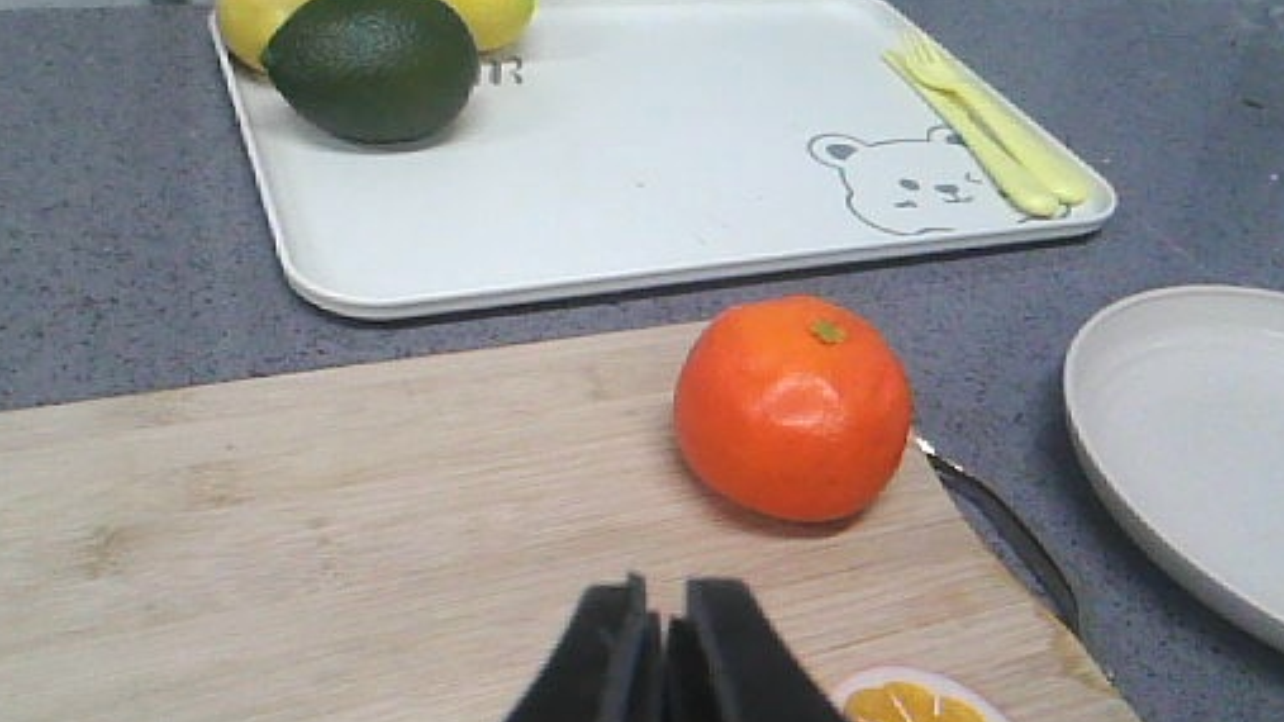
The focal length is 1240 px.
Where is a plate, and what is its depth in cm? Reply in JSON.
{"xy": [1277, 442], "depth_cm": 46.2}
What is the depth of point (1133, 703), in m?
0.36
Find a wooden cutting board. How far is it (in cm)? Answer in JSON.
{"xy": [181, 639], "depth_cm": 31.3}
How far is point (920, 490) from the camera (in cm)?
39.5
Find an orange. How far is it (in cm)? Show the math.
Pixel: (793, 404)
Endpoints: (689, 354), (900, 460)
Size in pixels = sqrt((900 - 689)**2 + (460 - 354)**2) = 236 px
Physical size ~ 6.8 cm
Distance from the camera = focal length * physical size / size in pixels = 1240 * 6.8 / 236 = 35.7 cm
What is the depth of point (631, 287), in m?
0.48
